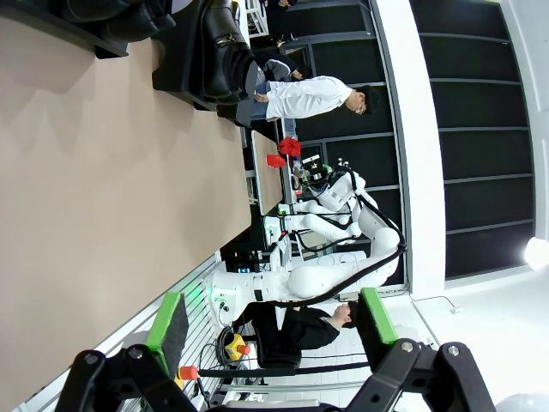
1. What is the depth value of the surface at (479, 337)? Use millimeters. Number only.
2791
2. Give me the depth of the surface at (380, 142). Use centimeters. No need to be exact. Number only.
417
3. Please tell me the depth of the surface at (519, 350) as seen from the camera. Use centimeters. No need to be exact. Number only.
231
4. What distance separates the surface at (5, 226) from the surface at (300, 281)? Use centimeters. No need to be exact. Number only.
91
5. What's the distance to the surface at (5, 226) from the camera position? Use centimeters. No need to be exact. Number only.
22
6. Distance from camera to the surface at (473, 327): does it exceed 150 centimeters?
Yep.
